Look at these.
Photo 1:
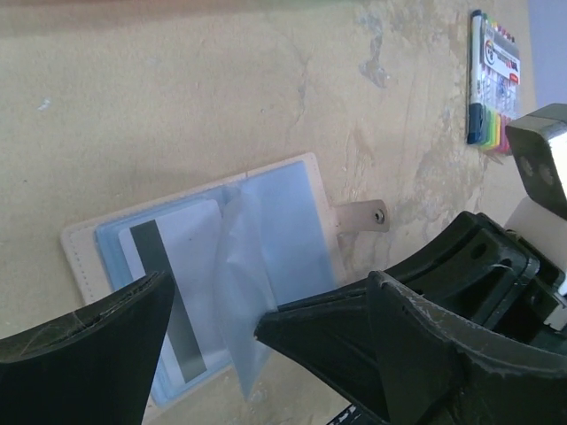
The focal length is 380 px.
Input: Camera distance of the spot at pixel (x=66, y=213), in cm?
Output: Approximately 17.0 cm
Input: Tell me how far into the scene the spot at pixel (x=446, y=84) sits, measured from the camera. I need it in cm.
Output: Approximately 37.2 cm
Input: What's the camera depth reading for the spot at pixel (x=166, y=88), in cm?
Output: Approximately 19.8 cm
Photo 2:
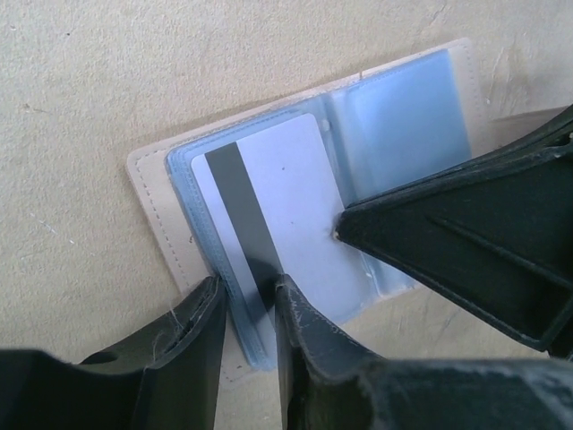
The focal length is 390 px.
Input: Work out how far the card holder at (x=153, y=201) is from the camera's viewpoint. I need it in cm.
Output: Approximately 13.8 cm
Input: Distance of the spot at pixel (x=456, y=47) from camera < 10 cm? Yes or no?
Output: No
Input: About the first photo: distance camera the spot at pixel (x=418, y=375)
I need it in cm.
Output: Approximately 9.1 cm
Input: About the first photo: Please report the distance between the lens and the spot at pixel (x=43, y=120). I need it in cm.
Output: Approximately 16.4 cm
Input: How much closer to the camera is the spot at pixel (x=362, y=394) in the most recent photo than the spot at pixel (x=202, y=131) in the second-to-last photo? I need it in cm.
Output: 18.0 cm
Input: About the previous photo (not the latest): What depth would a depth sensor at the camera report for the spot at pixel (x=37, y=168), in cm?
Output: Approximately 16.3 cm
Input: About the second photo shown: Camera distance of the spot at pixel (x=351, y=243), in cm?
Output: Approximately 15.8 cm
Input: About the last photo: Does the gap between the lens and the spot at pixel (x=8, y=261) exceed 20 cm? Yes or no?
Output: No
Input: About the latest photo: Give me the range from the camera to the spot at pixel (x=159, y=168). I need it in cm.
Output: Approximately 13.7 cm
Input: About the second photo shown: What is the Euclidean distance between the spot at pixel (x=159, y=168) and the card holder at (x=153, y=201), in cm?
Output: Approximately 1.3 cm
